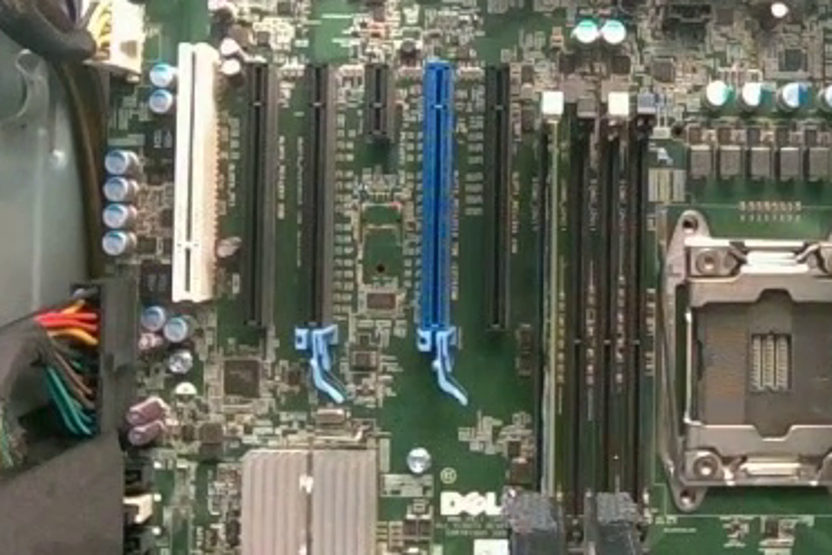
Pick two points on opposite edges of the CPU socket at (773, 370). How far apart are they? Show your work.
Actual size ≈ 8.3 cm
Edges: (773, 242), (773, 484)
Size in the image = 484 − 242 = 242 px
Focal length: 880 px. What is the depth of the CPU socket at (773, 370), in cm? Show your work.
Distance = focal length × actual size ÷ size in the image = 880 × 8.3 ÷ 242 = 30.2 cm
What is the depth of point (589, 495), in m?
0.302
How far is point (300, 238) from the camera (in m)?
0.303
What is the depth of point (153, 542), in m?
0.302
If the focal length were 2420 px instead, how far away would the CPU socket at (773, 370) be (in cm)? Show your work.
Distance = focal length × actual size ÷ size in the image = 2420 × 8.3 ÷ 242 = 83.0 cm
